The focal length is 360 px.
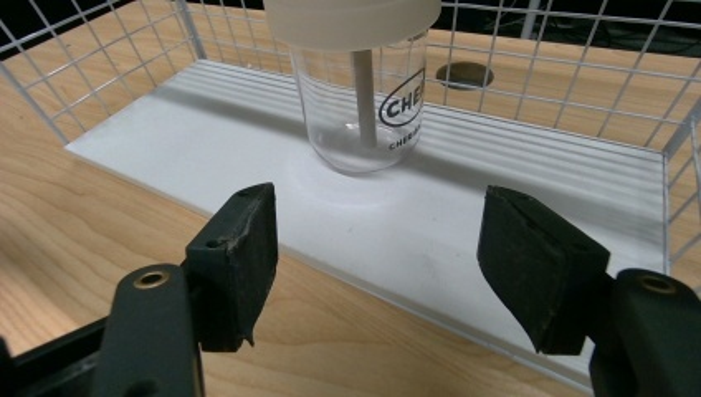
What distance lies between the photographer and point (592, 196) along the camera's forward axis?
194 millimetres

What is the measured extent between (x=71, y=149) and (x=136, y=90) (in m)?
0.115

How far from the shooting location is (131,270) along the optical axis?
21.3 centimetres

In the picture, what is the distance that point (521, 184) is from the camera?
20.5 centimetres

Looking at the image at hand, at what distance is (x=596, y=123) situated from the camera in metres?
0.259

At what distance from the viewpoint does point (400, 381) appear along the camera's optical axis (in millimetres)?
156

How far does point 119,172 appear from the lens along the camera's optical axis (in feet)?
0.833

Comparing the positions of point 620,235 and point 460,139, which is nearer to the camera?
point 620,235

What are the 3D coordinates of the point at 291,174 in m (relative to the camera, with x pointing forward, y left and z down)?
(0.231, 0.037, -0.015)

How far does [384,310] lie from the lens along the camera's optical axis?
0.179 metres

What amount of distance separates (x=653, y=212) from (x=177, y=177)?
280mm

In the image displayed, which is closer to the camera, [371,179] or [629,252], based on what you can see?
[629,252]

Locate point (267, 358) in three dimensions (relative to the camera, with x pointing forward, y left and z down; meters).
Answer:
(0.170, 0.039, 0.076)

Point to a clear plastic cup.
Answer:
[364, 91]

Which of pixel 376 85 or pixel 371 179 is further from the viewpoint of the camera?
pixel 371 179

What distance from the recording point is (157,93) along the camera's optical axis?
1.068ft

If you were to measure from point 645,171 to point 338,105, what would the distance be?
17.8cm

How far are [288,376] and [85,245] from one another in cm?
16.6
